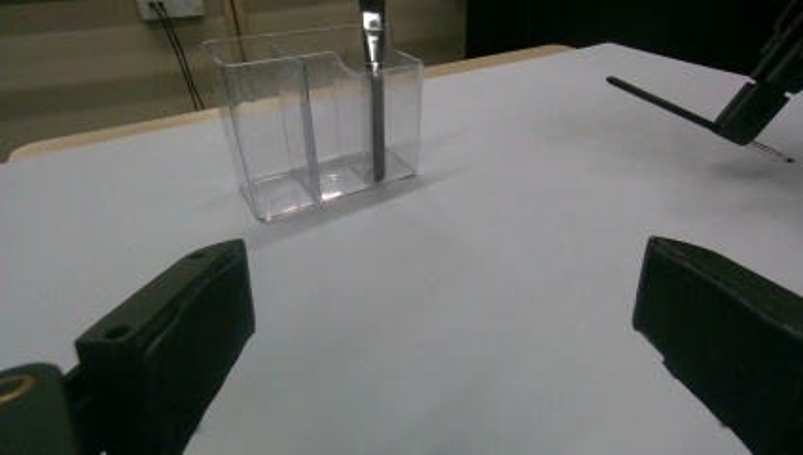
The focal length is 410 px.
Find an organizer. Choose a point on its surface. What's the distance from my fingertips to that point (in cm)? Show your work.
Where the fingertips would meet: pixel (437, 254), depth ≈ 11.4 cm
Organizer: pixel (290, 78), depth ≈ 22.9 cm
Forward = object depth - fingertip depth = 22.9 - 11.4 = 11.5 cm
Right of the fingertips ≈ -7.2 cm
Down from the fingertips ≈ -9.0 cm
Distance = sqrt(forward^2 + right^2 + down^2) = sqrt(11.5^2 + (-7.2)^2 + (-9.0)^2) = 16.3 cm
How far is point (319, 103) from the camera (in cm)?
24.5
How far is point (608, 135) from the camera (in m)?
0.387
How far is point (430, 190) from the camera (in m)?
0.306
